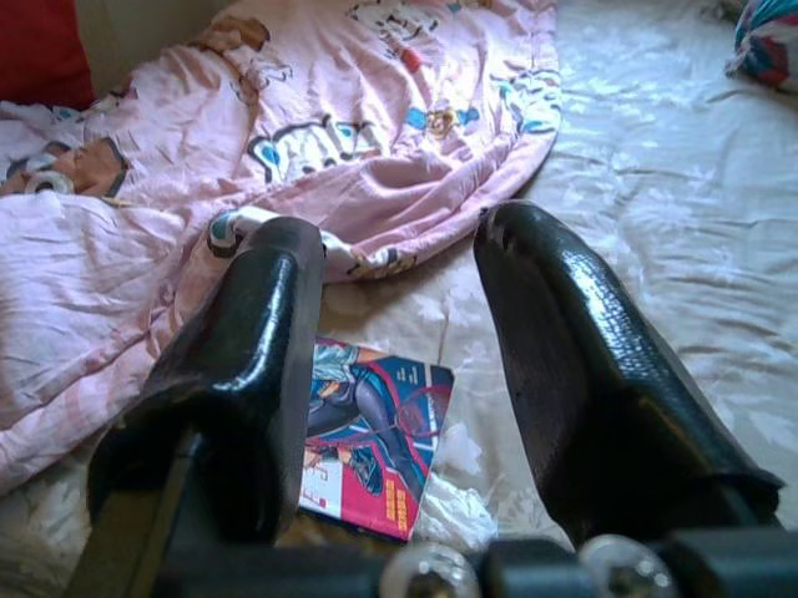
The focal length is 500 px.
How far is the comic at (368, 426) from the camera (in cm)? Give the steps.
Actual span ≈ 14.1 cm
Opposite edges: (344, 523), (386, 355)
Span in pixels = √((386 - 344)² + (523 - 355)²) = 173 px
Distance = focal length · actual span / span in pixels = 500 · 14.1 / 173 = 40.8 cm
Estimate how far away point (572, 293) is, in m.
0.065
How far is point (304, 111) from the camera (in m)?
0.711
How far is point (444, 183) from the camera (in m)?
0.578
